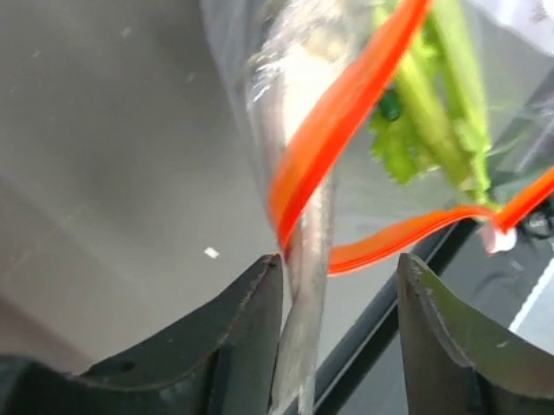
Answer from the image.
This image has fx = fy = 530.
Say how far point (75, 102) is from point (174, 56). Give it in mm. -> 50
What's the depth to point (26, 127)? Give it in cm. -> 22.7
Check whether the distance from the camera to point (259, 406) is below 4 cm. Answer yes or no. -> No.
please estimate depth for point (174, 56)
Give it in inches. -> 10.0
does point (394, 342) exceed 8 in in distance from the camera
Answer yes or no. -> Yes.
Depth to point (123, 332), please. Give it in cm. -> 26.8
